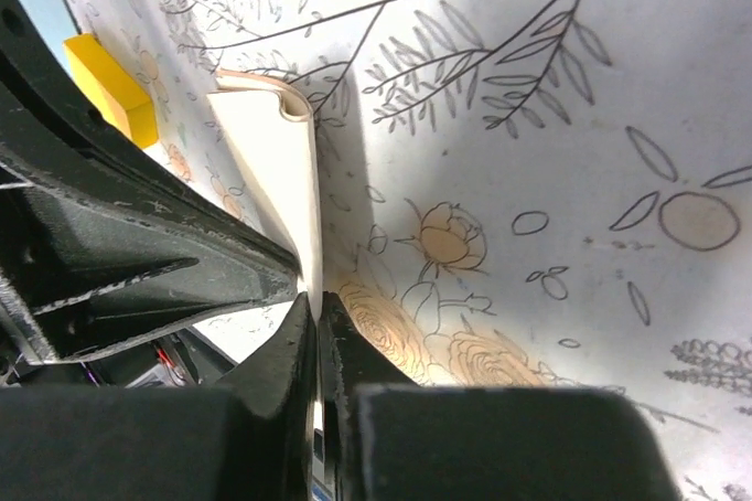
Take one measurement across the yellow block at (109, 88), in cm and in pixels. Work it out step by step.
Actual size: about 5.6 cm
Edges: (65, 40), (157, 140)
Size in pixels = sqrt((157 - 65)^2 + (140 - 40)^2) = 136 px
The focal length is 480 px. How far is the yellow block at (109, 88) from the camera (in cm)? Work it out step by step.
Distance = focal length * actual size / size in pixels = 480 * 5.6 / 136 = 19.8 cm
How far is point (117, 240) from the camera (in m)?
0.14
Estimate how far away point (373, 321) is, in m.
0.15
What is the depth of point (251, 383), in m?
0.08
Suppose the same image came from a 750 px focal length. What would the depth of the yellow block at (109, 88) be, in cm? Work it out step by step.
Distance = focal length * actual size / size in pixels = 750 * 5.6 / 136 = 30.9 cm
